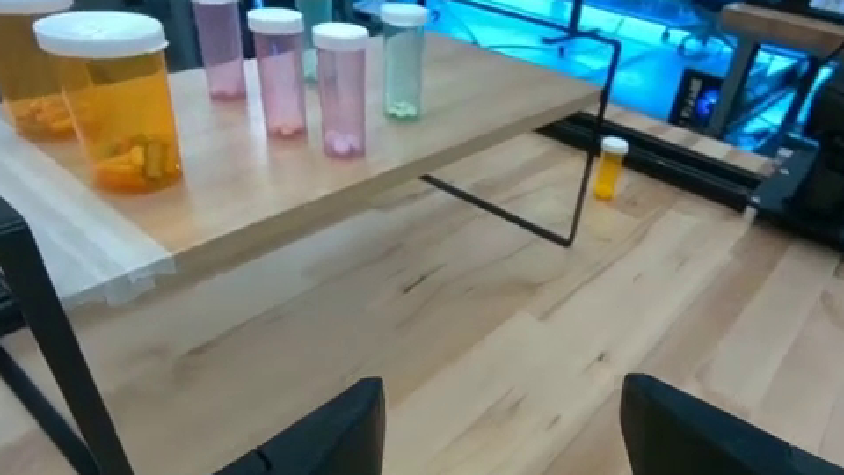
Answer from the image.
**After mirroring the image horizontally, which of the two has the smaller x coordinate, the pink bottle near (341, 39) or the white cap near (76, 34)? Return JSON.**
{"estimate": "the pink bottle"}

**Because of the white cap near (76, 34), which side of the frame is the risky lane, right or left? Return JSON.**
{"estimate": "left"}

